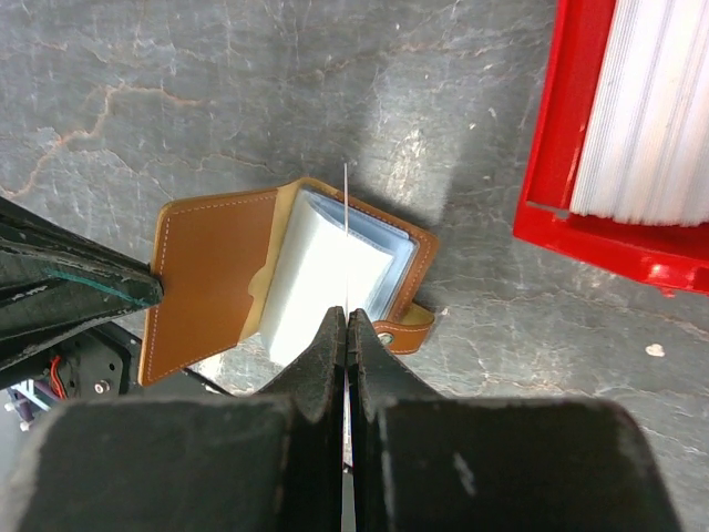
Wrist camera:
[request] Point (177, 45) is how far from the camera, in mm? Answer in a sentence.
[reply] The camera sees point (177, 45) at a depth of 269 mm.
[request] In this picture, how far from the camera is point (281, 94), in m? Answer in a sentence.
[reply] The camera is separated from point (281, 94) by 0.248 m.
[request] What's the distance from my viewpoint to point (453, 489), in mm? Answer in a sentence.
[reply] Seen from the camera, point (453, 489) lies at a depth of 30 mm.
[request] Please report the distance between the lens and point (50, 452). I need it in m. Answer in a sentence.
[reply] Point (50, 452) is at a depth of 0.032 m.
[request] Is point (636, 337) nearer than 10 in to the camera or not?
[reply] yes
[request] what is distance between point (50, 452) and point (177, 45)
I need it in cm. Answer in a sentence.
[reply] Between point (50, 452) and point (177, 45), the distance is 29.4 cm.
